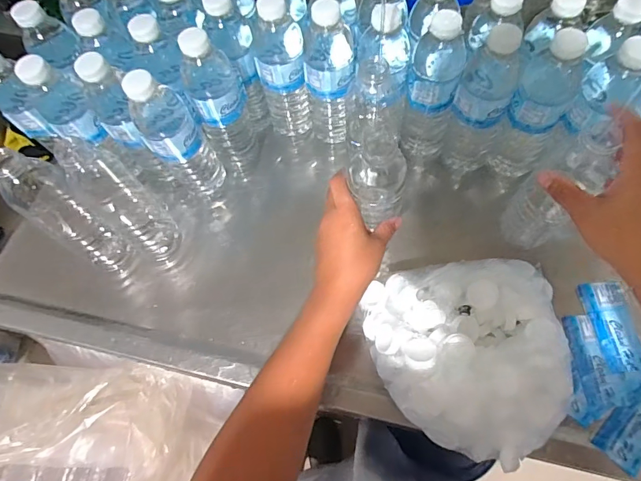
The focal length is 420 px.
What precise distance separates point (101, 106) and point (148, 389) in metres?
0.51

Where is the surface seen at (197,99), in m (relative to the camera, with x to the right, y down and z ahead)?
(-0.143, -0.165, 0.494)

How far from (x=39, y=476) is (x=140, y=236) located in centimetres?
52.4

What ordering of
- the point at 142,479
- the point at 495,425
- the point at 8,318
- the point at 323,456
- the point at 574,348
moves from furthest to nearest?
the point at 323,456
the point at 142,479
the point at 8,318
the point at 574,348
the point at 495,425

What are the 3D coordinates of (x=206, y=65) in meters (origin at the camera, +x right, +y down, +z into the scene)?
(-0.127, -0.195, 0.469)

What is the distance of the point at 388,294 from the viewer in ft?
1.57

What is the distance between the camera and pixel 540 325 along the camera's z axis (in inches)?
16.93

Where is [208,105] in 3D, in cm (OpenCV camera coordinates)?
(-13.2, -16.1, 50.2)

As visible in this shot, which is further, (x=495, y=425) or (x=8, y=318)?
(x=8, y=318)

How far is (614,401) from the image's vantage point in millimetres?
450

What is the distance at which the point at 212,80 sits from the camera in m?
0.49

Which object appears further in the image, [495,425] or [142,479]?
[142,479]

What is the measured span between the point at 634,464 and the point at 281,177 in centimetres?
55.8

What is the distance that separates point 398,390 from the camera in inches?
16.89

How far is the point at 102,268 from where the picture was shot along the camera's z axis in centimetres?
56.3

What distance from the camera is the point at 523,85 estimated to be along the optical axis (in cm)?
45.4

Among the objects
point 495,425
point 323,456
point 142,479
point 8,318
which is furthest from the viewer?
point 323,456

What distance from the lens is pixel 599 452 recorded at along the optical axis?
424 millimetres

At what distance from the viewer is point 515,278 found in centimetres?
45.8

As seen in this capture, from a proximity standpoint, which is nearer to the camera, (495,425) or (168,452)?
(495,425)

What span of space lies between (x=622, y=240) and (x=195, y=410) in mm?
679

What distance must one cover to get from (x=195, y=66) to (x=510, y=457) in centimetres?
50.1

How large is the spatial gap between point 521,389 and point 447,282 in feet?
0.43
